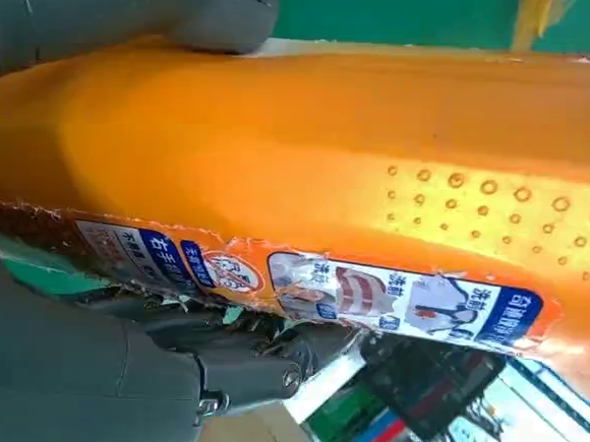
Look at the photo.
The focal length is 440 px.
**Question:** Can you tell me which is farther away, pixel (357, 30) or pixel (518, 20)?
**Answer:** pixel (518, 20)

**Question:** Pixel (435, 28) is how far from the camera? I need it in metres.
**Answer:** 0.40 meters

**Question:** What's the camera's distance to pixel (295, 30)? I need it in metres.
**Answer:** 0.30 meters

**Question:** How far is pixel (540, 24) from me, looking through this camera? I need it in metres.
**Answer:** 0.49 meters

